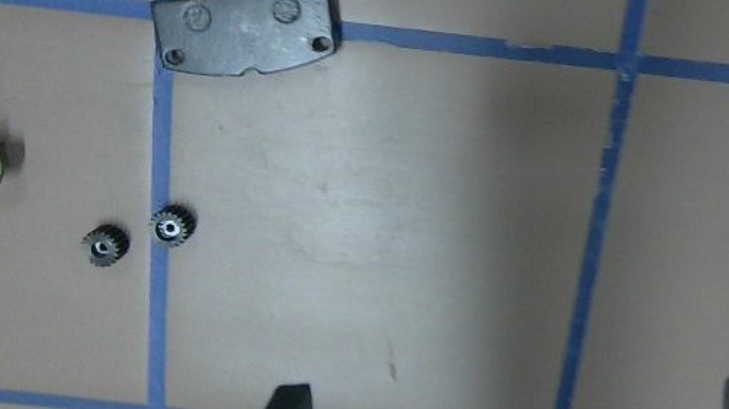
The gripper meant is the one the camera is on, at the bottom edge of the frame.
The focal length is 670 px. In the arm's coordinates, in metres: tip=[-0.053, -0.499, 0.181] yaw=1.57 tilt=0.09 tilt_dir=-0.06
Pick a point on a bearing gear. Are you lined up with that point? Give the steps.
Bearing gear: at (106, 241)
Where the gripper would land: (488, 182)
Error right in the image ≈ -0.209 m
Error up in the image ≈ -0.026 m
Image right, in the arm's axes = (cos(yaw), sin(yaw)) = (cos(1.57), sin(1.57)) = (0.001, 1.000)
Image up, in the arm's axes = (-sin(yaw), cos(yaw)) = (-1.000, 0.001)
Move = error right · image right + error up · image up = -0.209 · (0.001, 1.000) + (-0.026) · (-1.000, 0.001) = (0.026, -0.209) m
Target = tip + move = (-0.053, -0.499) + (0.026, -0.209) = (-0.027, -0.708) m
Distance to move = √(0.026² + (-0.209)²) = 0.211 m
Lined up (within 0.02 m)? 0.211 ≥ 0.02, so no
